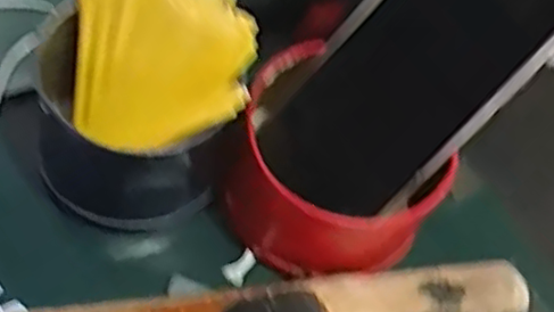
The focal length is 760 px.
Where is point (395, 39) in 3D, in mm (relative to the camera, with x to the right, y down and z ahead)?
(56, -56, 371)

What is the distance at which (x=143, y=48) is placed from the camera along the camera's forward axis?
1.168 feet

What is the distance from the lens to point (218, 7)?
0.35 meters

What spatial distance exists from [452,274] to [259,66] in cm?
13.7

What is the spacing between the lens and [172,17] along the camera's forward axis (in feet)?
1.16

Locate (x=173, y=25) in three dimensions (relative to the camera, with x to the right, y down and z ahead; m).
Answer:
(-0.048, -0.061, 0.351)

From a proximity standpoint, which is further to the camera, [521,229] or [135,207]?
[521,229]

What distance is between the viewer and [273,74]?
0.38 meters

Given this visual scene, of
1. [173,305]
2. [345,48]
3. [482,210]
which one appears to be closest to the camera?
[173,305]

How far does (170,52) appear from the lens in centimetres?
35.2

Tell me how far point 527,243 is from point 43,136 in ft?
0.89

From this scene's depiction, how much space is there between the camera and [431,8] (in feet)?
1.20

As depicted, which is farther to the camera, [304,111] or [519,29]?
[304,111]

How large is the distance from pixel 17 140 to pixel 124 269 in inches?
3.72

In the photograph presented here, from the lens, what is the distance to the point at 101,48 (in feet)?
1.20

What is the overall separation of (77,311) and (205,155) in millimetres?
100

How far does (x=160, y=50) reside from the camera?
1.160 ft

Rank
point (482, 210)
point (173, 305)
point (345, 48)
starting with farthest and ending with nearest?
point (482, 210)
point (345, 48)
point (173, 305)

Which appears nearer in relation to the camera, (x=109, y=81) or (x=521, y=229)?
(x=109, y=81)

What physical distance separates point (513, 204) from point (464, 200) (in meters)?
0.03

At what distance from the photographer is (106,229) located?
0.37m

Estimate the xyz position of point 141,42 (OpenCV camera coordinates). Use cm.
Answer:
(-6.5, -5.4, 35.6)

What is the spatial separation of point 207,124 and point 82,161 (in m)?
0.08
